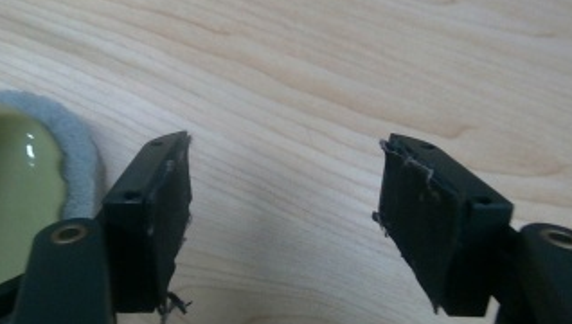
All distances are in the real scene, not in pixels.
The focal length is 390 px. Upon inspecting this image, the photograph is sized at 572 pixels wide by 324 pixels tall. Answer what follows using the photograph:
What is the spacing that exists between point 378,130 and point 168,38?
116 millimetres

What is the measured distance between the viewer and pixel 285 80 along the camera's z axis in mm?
198

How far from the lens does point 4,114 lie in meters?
0.115

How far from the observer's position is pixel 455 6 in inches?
10.07

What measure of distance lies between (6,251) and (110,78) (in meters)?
0.091

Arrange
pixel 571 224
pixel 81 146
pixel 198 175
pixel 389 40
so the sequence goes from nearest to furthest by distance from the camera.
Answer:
pixel 81 146 → pixel 198 175 → pixel 571 224 → pixel 389 40

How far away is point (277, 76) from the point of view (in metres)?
0.199

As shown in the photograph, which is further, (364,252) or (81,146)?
(364,252)

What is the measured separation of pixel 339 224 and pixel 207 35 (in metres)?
0.116

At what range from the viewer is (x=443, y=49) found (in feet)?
0.769

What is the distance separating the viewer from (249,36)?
0.677 ft

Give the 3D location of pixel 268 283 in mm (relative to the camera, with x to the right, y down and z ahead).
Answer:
(-7, 47, 153)

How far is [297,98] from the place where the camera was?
0.640 feet

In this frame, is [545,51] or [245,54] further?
[545,51]

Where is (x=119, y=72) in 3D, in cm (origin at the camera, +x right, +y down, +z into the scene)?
(-7.9, -4.2, 17.8)

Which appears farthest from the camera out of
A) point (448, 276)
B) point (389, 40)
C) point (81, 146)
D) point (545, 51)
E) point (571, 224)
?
point (545, 51)

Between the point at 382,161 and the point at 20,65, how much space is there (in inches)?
6.89

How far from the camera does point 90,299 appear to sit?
5.2 cm

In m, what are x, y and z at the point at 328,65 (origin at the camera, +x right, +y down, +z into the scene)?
(0.022, -0.051, 0.209)

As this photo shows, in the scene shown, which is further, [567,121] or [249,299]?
[567,121]

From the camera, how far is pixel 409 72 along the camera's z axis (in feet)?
0.722

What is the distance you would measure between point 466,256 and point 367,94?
14.2cm
